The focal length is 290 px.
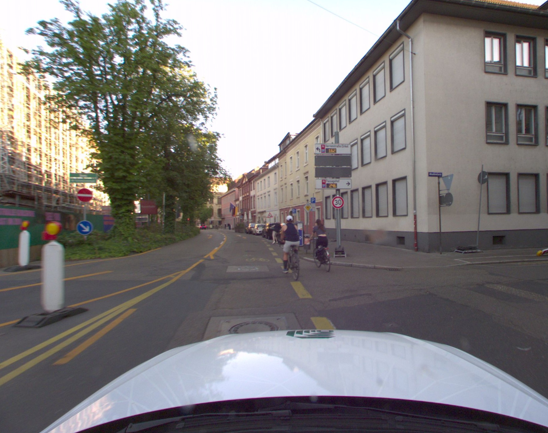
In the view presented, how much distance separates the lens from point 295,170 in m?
35.8

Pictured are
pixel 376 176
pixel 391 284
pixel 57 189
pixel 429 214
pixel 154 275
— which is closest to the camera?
pixel 391 284

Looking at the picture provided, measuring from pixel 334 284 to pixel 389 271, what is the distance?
328cm

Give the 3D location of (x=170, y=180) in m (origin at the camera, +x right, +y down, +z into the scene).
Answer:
(-7.98, -2.77, 24.04)

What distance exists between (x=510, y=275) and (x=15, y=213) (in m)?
16.1

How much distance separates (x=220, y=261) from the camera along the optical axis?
38.4 feet

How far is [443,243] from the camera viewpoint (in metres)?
12.7

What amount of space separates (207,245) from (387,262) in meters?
12.7

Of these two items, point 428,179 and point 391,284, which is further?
point 428,179

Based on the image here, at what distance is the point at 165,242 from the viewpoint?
66.1 feet

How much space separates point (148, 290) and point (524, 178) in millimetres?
17285

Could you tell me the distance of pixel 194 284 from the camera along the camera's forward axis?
739 centimetres

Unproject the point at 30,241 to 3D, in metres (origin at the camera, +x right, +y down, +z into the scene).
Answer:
(-7.65, 0.80, 10.19)

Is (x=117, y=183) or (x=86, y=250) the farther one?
(x=117, y=183)

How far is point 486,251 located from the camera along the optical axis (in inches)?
489

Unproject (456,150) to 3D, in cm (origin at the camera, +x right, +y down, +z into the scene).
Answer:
(877, -310, 1290)

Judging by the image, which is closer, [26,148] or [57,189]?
[26,148]

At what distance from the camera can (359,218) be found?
19.5 m

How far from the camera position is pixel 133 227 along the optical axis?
15.7 m

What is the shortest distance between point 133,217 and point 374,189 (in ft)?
44.8

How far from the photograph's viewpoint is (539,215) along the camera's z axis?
13.2 metres

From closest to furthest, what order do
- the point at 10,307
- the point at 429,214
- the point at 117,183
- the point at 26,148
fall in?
1. the point at 10,307
2. the point at 429,214
3. the point at 117,183
4. the point at 26,148

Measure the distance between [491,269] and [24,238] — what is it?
14855 millimetres
